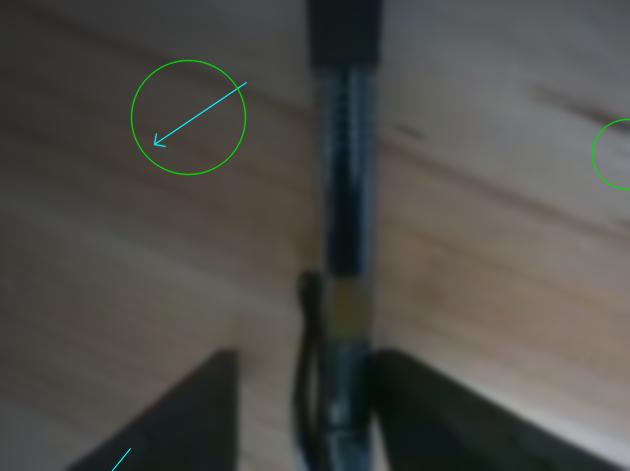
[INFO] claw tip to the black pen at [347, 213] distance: 4 cm.
